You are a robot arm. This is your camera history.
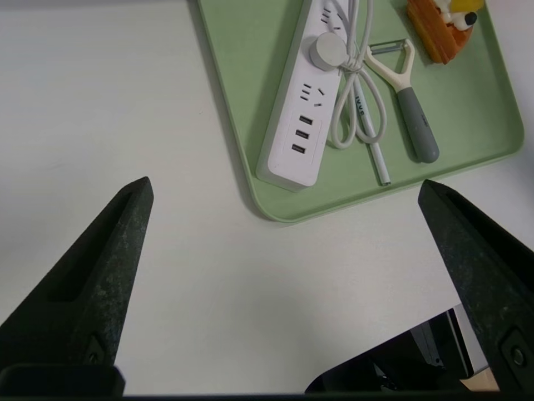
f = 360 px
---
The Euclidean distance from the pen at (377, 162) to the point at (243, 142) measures 14.4 cm.
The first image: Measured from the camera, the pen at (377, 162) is 37.4 cm away.
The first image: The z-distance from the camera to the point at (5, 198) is 25.7 cm.
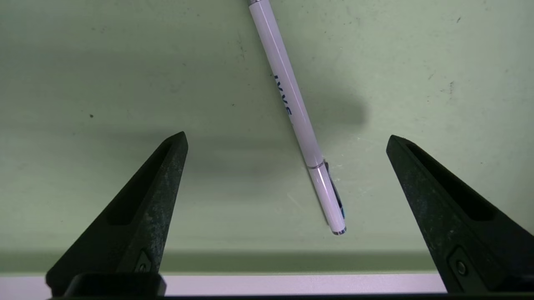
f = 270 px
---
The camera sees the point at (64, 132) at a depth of 13.0 cm.
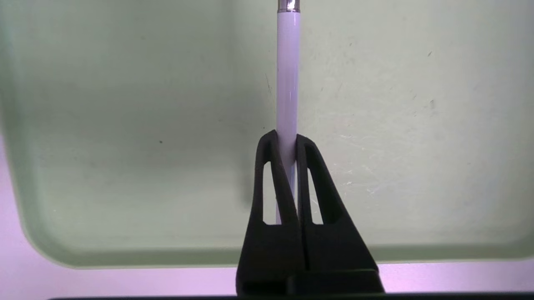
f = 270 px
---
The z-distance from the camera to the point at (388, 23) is 16.8 cm.
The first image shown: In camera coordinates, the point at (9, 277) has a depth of 25.1 cm.
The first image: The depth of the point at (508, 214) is 44.4 cm.
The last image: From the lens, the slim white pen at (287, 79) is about 12.7 cm away.
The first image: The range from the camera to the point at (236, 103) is 33.1 cm.
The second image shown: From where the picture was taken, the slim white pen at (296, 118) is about 13.6 cm away.
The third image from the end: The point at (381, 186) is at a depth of 37.7 cm.
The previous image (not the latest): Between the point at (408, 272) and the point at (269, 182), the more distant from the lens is the point at (408, 272).
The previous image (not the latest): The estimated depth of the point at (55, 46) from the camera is 11.7 cm.
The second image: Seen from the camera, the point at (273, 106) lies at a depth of 13.5 cm.
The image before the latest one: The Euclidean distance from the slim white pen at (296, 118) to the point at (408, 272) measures 12.7 cm.
